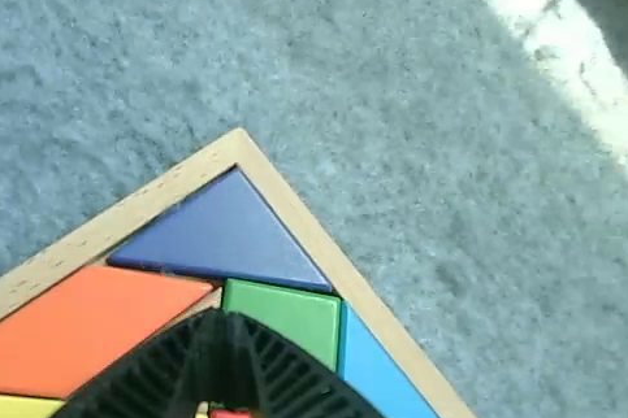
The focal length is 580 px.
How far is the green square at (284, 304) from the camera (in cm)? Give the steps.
True span ~ 3.3 cm
Opposite edges: (240, 280), (340, 336)
Apparent span = sqrt((340 - 240)**2 + (336 - 280)**2) = 115 px
Distance from the camera = focal length * true span / apparent span = 580 * 3.3 / 115 = 16.6 cm
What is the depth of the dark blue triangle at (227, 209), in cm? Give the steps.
True span ~ 3.4 cm
Opposite edges: (219, 278), (232, 169)
Apparent span = sqrt((232 - 219)**2 + (278 - 169)**2) = 110 px
Distance from the camera = focal length * true span / apparent span = 580 * 3.4 / 110 = 17.9 cm
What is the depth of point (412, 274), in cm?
19.4
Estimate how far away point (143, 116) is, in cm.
18.4
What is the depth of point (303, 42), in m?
0.21
